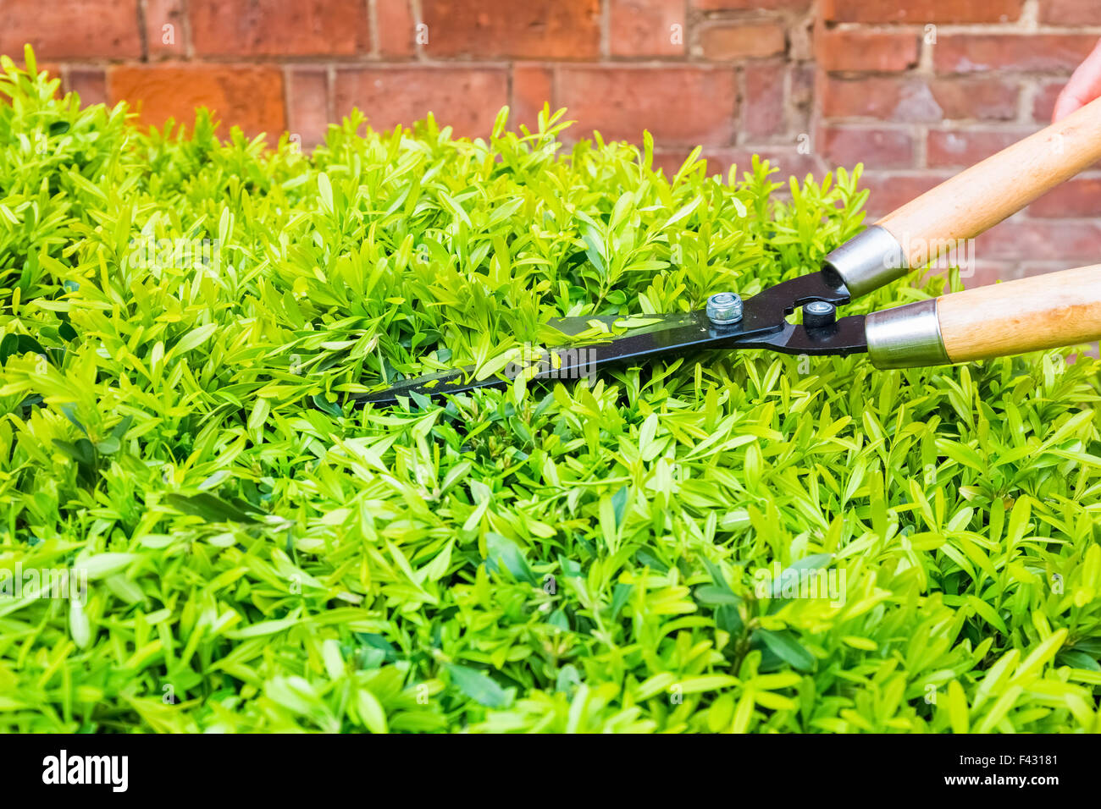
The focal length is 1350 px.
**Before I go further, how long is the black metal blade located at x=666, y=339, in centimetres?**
27.6 cm end to end.

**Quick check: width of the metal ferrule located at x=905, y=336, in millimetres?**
roughly 32 mm

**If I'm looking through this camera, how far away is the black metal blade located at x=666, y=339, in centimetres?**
It's about 73.2 cm away.

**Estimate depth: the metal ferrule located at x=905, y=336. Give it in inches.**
Estimated at 27.5 in.

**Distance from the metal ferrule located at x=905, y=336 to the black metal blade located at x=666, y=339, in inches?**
The distance is about 4.9 in.

